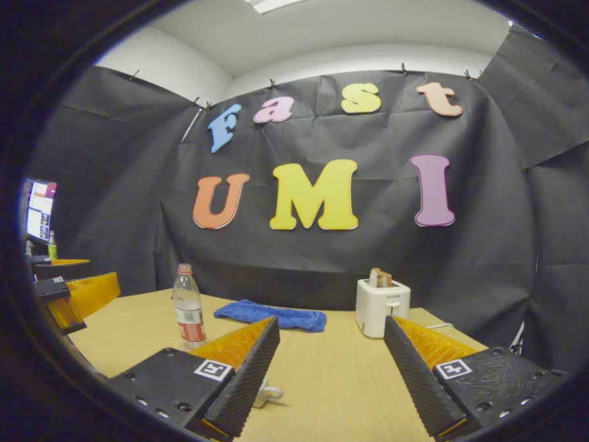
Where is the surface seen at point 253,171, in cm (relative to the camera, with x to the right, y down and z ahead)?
(-18.9, -25.1, 91.3)

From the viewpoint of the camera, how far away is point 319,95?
90.6 cm

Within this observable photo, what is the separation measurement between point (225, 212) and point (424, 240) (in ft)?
2.701

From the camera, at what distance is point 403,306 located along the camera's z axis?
43.3 centimetres

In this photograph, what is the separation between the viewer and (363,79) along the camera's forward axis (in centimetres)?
84.2

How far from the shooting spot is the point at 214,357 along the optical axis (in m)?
0.082

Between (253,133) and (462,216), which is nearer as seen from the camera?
(462,216)

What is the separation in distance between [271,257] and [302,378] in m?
0.536

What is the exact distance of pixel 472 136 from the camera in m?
0.560

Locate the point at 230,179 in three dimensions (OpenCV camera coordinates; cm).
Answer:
(-31.2, -22.3, 95.1)

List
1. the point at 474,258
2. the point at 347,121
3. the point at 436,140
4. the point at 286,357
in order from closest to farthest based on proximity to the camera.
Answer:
the point at 286,357
the point at 474,258
the point at 436,140
the point at 347,121

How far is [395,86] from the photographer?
30.18 inches

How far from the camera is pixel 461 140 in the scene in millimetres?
578

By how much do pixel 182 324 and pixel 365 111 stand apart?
106.9 centimetres

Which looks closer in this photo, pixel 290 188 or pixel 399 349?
pixel 399 349

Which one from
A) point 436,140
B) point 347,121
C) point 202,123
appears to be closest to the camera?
point 436,140

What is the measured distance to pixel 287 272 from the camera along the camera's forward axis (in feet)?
2.495

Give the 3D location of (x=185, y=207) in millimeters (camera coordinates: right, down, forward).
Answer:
(-584, -83, 998)

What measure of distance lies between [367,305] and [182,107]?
5.638ft

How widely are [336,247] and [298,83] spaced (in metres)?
1.082

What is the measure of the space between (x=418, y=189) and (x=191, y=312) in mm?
773

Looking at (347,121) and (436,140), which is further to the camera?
(347,121)

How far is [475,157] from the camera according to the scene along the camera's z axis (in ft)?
1.814
